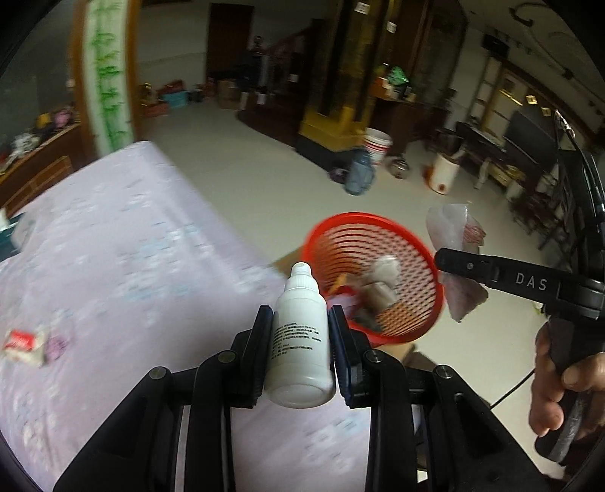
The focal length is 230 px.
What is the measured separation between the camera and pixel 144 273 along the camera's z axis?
0.26m

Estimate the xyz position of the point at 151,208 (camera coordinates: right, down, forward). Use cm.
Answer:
(-26.3, -7.6, 34.3)

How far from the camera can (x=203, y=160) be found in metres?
1.88

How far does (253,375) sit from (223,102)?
3876 mm

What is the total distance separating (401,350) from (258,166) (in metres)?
1.85

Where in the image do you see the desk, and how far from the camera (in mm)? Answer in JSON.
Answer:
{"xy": [114, 246], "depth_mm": 280}

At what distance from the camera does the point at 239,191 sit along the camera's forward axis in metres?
1.62

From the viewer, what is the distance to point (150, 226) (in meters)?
0.32

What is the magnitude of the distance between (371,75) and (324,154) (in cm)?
84.7

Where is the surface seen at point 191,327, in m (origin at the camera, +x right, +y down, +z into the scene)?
(-0.123, 0.084, 0.229)

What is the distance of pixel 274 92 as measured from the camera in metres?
2.66

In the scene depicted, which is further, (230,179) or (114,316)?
(230,179)

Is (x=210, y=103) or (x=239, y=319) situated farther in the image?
(x=210, y=103)

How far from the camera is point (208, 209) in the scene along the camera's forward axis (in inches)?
13.91

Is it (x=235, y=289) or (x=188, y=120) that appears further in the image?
(x=188, y=120)

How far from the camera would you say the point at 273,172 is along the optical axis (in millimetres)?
1847

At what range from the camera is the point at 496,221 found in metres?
2.11

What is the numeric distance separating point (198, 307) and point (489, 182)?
4637 mm

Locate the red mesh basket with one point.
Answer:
(416, 242)
